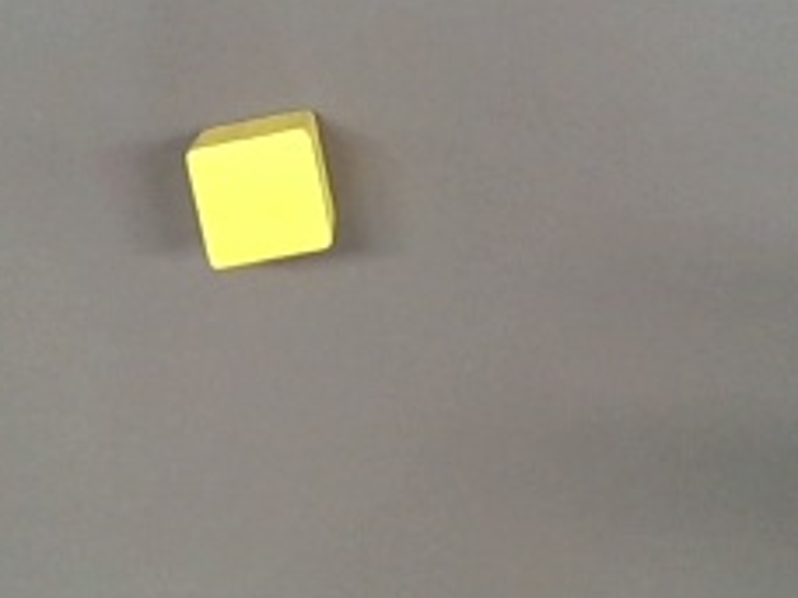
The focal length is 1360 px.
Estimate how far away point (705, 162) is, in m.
0.573
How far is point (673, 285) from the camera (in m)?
0.585
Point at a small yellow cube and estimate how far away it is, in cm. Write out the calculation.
Location: (257, 173)
Edge pixels: (248, 123), (275, 257)
Apparent span = √((275 - 248)² + (257 - 123)²) = 137 px
True span ≈ 5.3 cm
Depth = focal length × true span / apparent span = 1360 × 5.3 / 137 = 52.6 cm
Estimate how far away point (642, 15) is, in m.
0.560
